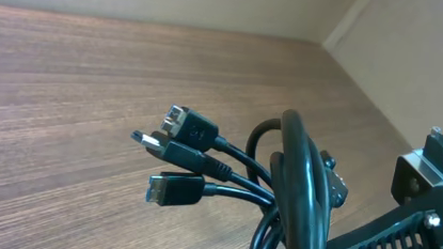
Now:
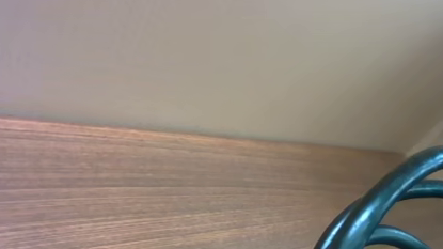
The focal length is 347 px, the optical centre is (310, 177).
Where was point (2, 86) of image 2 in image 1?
out of view
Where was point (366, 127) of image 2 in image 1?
[263, 5]
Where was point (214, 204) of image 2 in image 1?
[23, 95]
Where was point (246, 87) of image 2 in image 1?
out of view
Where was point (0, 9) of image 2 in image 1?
out of view
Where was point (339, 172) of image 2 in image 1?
[231, 60]
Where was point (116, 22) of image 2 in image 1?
out of view
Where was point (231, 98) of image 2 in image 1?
out of view
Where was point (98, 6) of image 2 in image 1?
out of view
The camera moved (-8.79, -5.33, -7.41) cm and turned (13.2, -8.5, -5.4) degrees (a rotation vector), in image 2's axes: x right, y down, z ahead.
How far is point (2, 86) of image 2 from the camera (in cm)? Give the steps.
In image 1: out of view, so can't triangulate
Estimated depth ~ 33.1 cm
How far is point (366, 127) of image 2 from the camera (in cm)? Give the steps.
In image 1: (263, 5)
Lens distortion: small
With the camera's turn undone = (263, 5) rotated by (-13.2, 8.5, 5.4) degrees = (328, 96)
Parallax in x = 328 - 366 = -38 px
Pixels from centre = 328 - 310 = 18 px
Depth = (focal length * move right - pixels from centre * move ahead) / parallax = (347 * (-8.79) - 18 * (-7.41)) / (-38) = (-3050.13 - (-133.38)) / (-38) = -2916.75 / (-38) = 76.8 cm
